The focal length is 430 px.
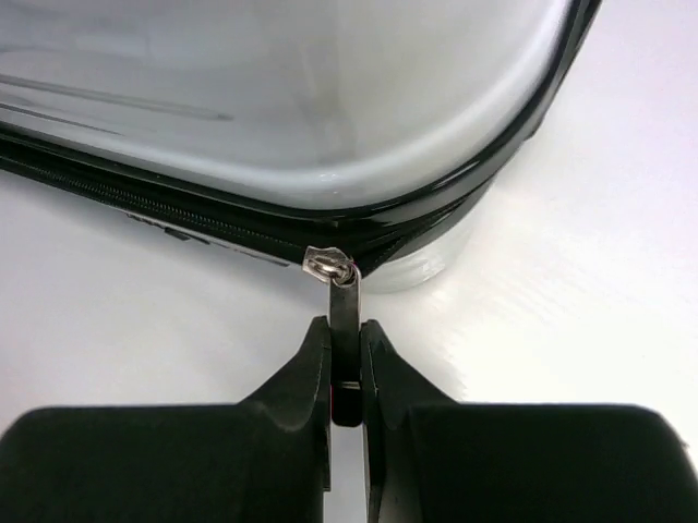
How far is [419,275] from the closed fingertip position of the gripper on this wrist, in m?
0.099

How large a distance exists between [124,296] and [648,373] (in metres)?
0.306

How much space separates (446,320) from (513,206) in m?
0.077

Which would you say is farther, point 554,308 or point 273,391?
point 554,308

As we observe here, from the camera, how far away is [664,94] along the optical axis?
0.250 meters

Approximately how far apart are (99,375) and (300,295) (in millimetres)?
138

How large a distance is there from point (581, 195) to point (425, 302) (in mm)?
108

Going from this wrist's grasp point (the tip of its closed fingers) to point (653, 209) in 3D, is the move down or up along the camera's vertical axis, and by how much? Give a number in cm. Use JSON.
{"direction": "up", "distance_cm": 5.3}

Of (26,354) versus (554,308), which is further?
(26,354)

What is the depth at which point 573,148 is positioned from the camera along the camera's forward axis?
251 mm

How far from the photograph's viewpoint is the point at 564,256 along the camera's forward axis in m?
0.235

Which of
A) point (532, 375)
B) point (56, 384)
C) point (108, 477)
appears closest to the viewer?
point (108, 477)

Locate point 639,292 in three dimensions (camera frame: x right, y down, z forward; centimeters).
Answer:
(14.8, 1.3, 22.2)

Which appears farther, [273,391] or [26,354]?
[26,354]

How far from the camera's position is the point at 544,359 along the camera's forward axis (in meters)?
0.222

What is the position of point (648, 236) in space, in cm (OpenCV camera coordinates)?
(15.8, -1.6, 22.9)

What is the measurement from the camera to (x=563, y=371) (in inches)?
8.62

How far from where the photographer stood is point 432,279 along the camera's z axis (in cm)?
24.5

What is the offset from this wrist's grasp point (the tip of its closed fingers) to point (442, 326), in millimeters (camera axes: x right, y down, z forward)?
(50, 11, 88)

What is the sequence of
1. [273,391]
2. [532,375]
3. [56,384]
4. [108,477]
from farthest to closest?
[56,384] → [532,375] → [273,391] → [108,477]

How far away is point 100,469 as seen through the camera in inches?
1.18

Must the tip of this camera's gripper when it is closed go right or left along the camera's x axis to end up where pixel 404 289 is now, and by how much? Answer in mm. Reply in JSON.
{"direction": "right", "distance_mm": 30}

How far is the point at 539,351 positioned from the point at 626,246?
75 mm

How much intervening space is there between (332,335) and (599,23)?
0.912 ft

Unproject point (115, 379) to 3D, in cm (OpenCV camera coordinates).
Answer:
(-15.0, 7.0, 26.4)

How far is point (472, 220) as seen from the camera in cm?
24.7

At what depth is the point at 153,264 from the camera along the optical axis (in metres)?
0.281
